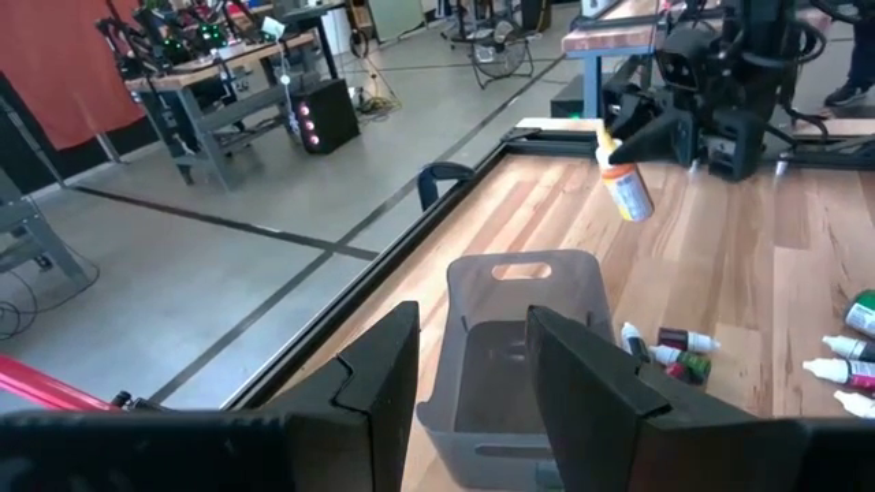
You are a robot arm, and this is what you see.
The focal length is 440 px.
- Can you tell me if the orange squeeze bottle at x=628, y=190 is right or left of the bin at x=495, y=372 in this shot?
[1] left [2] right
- 2
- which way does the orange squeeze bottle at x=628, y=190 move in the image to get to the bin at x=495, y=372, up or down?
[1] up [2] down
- 2
